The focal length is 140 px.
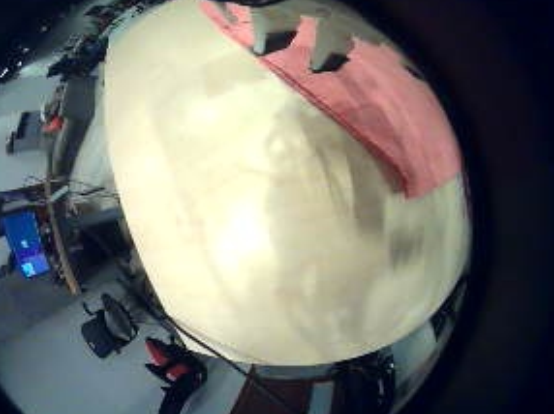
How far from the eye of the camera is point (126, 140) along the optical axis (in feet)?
0.37

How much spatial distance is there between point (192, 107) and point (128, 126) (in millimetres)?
109

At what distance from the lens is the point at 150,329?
80.1 centimetres

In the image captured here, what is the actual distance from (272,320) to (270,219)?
0.11m

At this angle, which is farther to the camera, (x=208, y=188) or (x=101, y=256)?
(x=101, y=256)

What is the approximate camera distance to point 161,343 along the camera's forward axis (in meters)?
0.56

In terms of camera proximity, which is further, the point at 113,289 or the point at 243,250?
the point at 113,289

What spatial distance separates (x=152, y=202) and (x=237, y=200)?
0.10 m

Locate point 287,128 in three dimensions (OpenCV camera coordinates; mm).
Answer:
(12, -59, 110)

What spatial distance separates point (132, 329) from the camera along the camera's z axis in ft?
1.77

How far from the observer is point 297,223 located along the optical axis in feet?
0.39

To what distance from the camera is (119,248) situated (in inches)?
35.07

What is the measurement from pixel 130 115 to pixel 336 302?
0.32 m

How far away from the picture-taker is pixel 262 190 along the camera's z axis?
116mm

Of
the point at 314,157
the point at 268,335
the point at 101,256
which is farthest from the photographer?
the point at 101,256

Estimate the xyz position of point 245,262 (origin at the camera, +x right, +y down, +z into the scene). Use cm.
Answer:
(-2.6, 5.0, 12.4)

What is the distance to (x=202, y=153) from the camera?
0.376 ft

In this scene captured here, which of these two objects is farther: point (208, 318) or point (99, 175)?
point (99, 175)

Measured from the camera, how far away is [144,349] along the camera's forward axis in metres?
0.56

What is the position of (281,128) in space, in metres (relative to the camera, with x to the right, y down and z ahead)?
(0.007, -0.060, 0.111)

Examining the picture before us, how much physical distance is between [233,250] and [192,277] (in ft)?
0.22

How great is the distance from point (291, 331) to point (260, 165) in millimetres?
170

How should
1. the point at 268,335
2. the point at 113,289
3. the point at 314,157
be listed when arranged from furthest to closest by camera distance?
the point at 113,289 → the point at 268,335 → the point at 314,157
